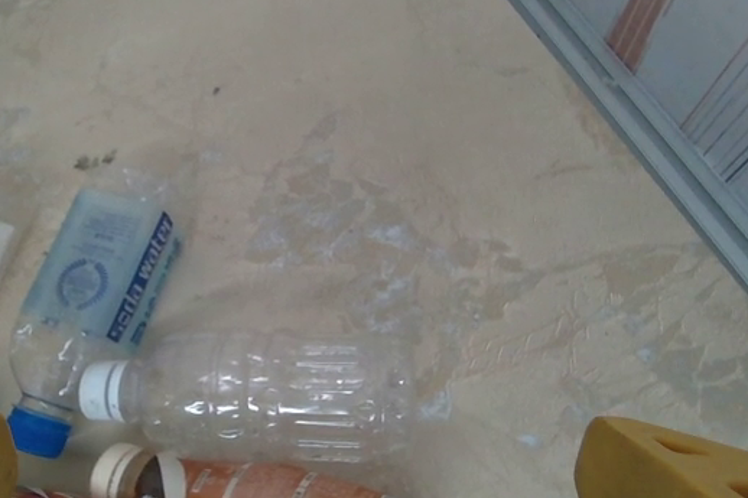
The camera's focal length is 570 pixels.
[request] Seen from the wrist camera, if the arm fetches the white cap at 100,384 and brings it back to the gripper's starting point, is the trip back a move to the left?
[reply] no
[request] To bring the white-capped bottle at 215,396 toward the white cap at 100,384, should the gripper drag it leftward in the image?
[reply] yes
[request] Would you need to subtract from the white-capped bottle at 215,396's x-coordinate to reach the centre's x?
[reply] no
